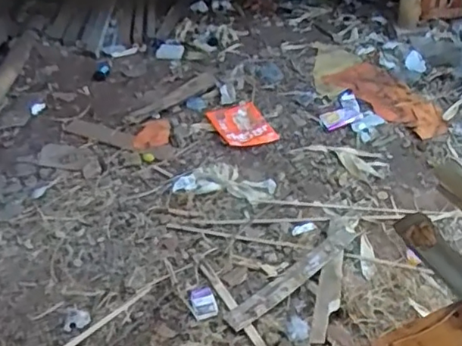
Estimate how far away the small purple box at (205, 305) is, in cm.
176.0
